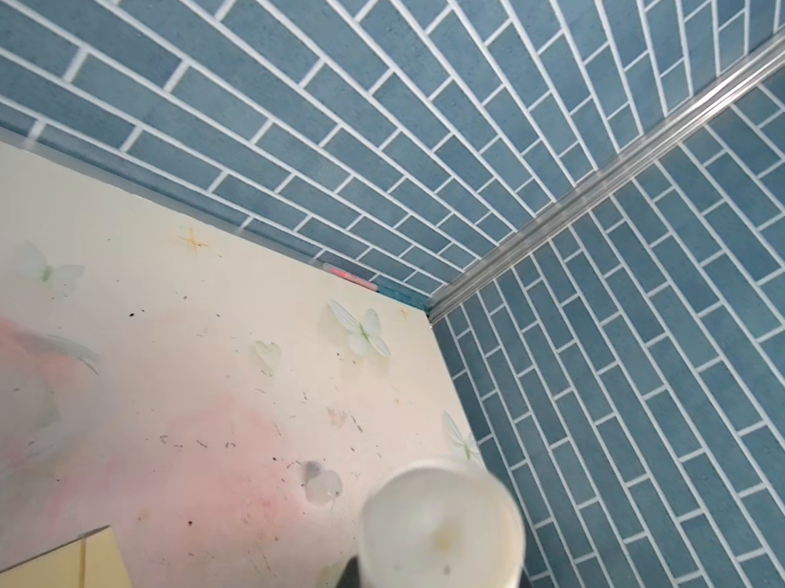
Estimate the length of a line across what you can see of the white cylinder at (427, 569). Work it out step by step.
True span ≈ 2.2 cm
Edge pixels: (359, 569), (521, 569)
Span in pixels = 521 − 359 = 162 px
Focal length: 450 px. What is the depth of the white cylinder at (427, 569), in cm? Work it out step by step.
Depth = focal length × true span / span in pixels = 450 × 2.2 / 162 = 6.1 cm
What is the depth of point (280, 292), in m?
0.55
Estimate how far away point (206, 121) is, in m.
0.46
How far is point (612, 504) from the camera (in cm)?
68.2
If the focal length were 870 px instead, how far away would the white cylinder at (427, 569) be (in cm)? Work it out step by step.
Depth = focal length × true span / span in pixels = 870 × 2.2 / 162 = 11.8 cm
